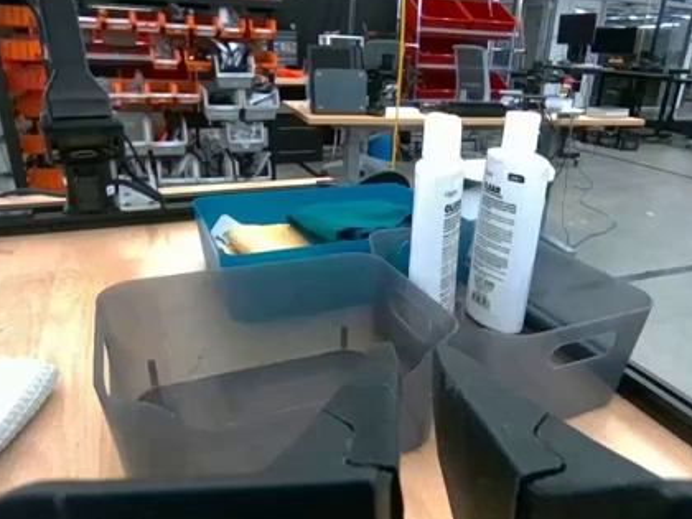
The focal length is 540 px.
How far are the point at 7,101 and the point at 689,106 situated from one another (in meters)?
5.83

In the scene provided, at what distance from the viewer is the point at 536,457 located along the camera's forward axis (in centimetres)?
6.1

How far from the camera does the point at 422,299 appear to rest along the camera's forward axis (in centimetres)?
34.8

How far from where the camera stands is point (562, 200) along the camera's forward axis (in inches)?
158.24

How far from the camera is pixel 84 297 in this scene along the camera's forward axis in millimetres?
513

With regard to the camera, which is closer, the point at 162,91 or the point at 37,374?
the point at 37,374

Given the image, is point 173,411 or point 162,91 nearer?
point 173,411

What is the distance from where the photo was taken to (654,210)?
149.83 inches

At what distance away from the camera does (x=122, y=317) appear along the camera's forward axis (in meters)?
0.34

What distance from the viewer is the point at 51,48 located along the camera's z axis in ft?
2.08

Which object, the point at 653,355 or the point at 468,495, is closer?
the point at 468,495

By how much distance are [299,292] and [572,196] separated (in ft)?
13.66

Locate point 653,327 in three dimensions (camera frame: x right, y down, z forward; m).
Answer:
(1.315, 0.289, 2.199)

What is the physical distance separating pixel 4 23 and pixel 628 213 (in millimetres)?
3747

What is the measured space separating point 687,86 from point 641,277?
360.8cm

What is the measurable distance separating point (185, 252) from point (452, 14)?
15.447 feet

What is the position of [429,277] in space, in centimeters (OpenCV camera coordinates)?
(6.2, 1.4, 39.3)

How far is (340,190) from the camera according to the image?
0.65m

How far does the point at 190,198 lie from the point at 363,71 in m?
1.79

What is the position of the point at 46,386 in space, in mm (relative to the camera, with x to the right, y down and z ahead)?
(-201, 86, 365)

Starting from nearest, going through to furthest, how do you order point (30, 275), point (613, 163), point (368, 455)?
point (368, 455)
point (30, 275)
point (613, 163)

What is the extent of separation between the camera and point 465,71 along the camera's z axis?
4068mm

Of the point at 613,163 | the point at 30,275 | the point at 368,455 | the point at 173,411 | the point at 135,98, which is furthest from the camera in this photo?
the point at 613,163
